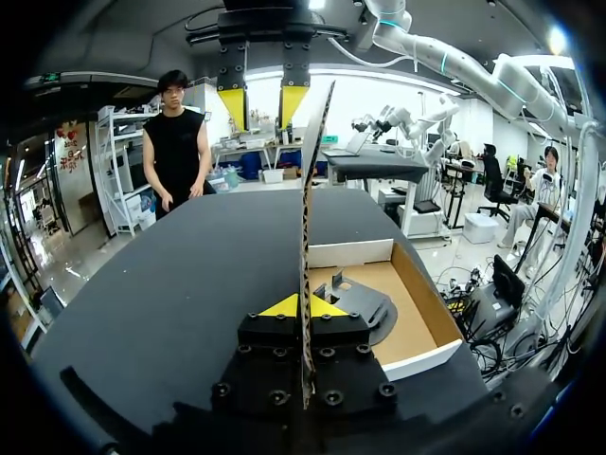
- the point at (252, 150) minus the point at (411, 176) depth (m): 2.96
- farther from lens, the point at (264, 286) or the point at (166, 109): point at (166, 109)
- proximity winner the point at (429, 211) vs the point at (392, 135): point at (429, 211)
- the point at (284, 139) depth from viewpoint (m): 4.16
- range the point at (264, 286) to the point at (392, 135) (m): 4.52
